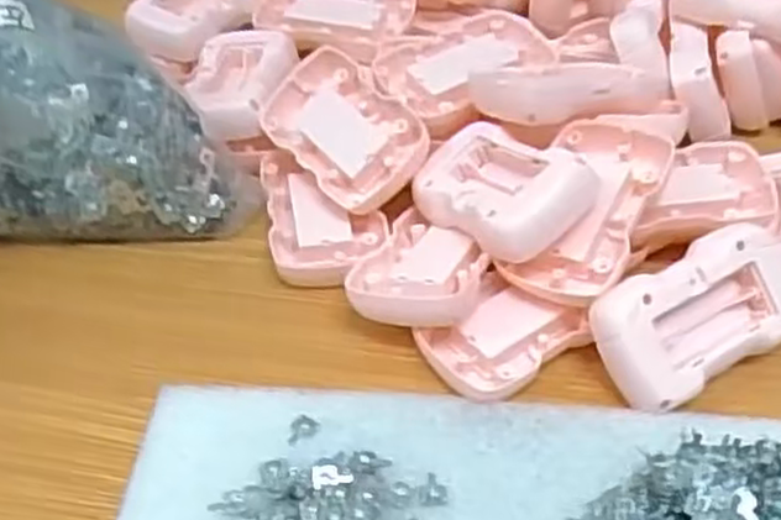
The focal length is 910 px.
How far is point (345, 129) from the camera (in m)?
0.434
